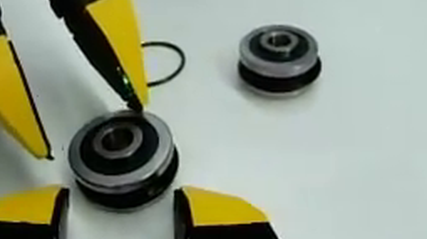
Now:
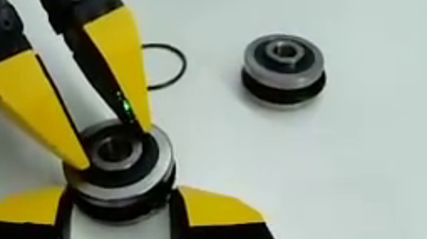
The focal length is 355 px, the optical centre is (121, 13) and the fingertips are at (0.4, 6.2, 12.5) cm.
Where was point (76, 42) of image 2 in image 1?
[77, 23]
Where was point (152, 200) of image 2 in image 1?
[154, 186]
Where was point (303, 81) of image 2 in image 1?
[299, 68]
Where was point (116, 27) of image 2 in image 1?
[116, 9]
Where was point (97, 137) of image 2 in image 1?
[100, 129]
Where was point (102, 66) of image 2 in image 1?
[102, 41]
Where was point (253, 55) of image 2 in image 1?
[248, 47]
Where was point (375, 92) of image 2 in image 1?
[373, 78]
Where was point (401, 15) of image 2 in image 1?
[396, 1]
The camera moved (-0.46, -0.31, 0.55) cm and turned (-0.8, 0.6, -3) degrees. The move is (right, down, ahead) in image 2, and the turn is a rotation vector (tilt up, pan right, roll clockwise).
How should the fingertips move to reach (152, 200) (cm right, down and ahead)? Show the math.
In image 1: (154, 186)
Lens distortion: too large to triangulate
Depth ≈ 11.3 cm
Right of the camera ≈ 1.1 cm
Down from the camera ≈ 6.6 cm
Offset = (right, down, depth) - fingertips = (1.1, 6.6, 11.3) - (0.4, 6.2, 12.5) = (0.7, 0.4, -1.2) cm
Would closing now pinch that exact spot? yes
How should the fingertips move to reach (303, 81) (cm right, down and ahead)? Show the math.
In image 1: (299, 68)
Lens distortion: too large to triangulate
Depth ≈ 14.7 cm
Right of the camera ≈ 8.5 cm
Down from the camera ≈ 3.1 cm
Offset = (right, down, depth) - fingertips = (8.5, 3.1, 14.7) - (0.4, 6.2, 12.5) = (8.1, -3.1, 2.2) cm
Would closing now pinch that exact spot? no
